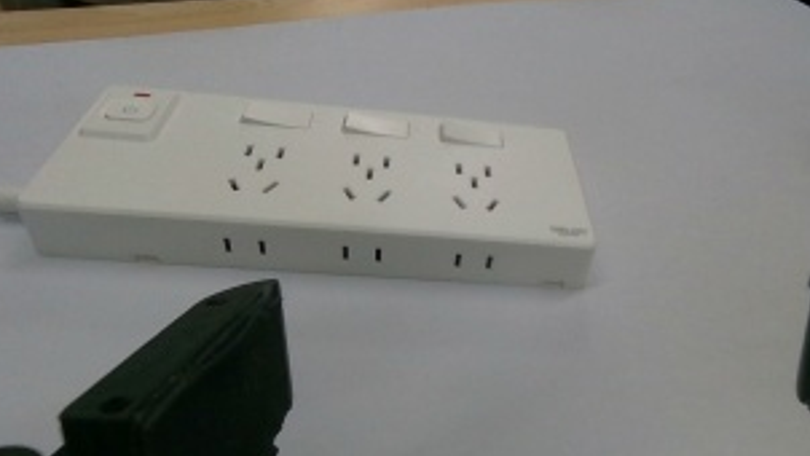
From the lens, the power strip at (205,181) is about 22.6 centimetres away.
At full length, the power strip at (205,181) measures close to 21.3 centimetres.
